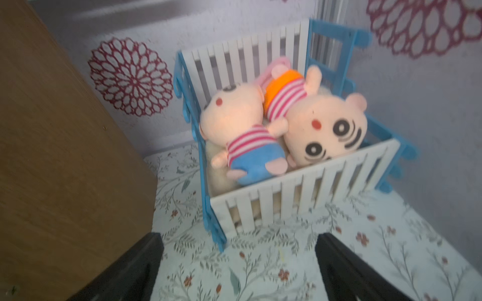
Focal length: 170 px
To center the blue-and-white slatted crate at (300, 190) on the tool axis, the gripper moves 0.090 metres right and 0.077 metres down.
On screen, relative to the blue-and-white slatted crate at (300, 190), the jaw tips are lower.
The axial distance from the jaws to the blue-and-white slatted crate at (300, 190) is 0.138 metres.
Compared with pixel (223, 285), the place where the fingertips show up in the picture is higher.
